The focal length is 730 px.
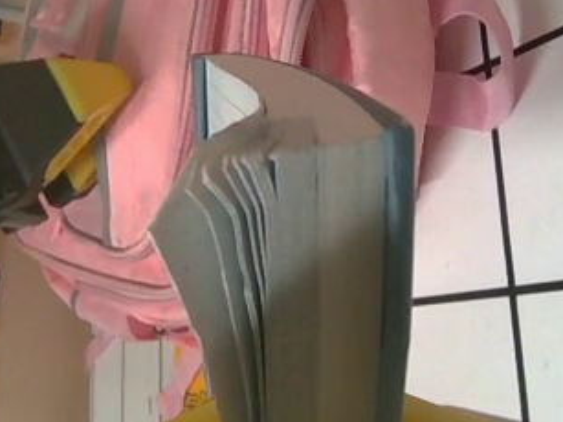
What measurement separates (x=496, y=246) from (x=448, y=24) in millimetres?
110

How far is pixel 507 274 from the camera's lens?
0.30m

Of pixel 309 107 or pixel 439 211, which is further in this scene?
pixel 439 211

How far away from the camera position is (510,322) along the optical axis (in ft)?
0.99

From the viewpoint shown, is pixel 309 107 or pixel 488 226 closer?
pixel 309 107

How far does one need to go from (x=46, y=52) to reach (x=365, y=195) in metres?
0.49

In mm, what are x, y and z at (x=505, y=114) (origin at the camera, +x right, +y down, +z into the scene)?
(97, -42, 309)

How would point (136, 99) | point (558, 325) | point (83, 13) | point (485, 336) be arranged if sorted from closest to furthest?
point (558, 325)
point (485, 336)
point (136, 99)
point (83, 13)

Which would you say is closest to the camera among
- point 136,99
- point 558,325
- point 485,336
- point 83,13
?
point 558,325

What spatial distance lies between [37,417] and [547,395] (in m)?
0.67

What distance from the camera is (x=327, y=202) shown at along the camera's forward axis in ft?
0.19

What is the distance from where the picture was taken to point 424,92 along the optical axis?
30.9cm

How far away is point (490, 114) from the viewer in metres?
0.32

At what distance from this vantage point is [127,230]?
391 millimetres

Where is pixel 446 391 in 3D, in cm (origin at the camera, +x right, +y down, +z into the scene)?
(7.5, 8.1, 33.1)

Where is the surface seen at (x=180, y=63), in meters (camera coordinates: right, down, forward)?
(-0.048, -0.071, 0.347)

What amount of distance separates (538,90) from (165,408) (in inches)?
16.82

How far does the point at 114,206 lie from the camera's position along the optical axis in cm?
39.2

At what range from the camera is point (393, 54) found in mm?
301

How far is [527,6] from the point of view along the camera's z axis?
0.989 ft

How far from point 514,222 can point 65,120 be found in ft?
0.69

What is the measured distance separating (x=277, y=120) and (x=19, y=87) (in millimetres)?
300

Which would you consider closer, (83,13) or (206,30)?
(206,30)
